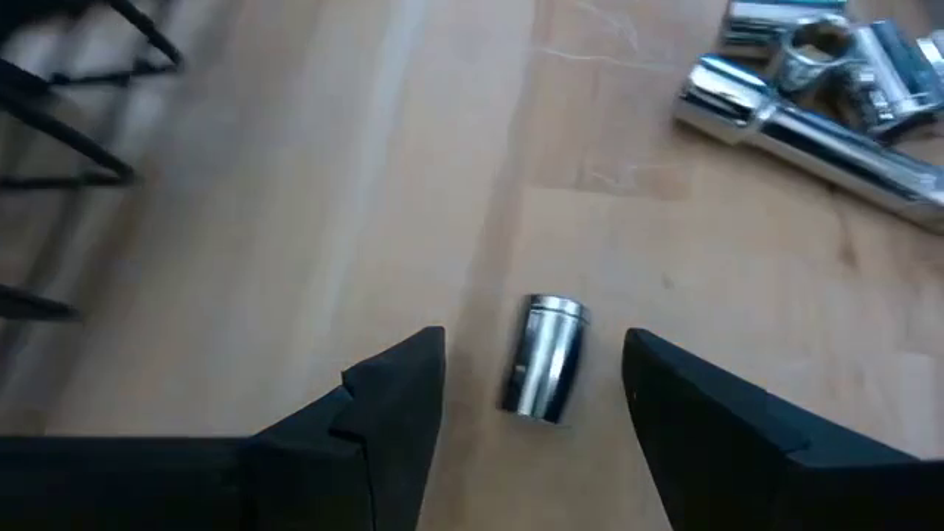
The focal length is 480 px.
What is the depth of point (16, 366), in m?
0.139
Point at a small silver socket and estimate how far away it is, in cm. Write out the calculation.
Position in the image: (545, 359)
Edge pixels: (530, 416), (561, 296)
Apparent size = √((561 − 530)² + (416 − 296)²) = 124 px
Actual size ≈ 2.7 cm
Depth = focal length × actual size ÷ apparent size = 480 × 2.7 ÷ 124 = 10.5 cm
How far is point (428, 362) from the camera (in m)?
0.096
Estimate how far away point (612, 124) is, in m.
0.136
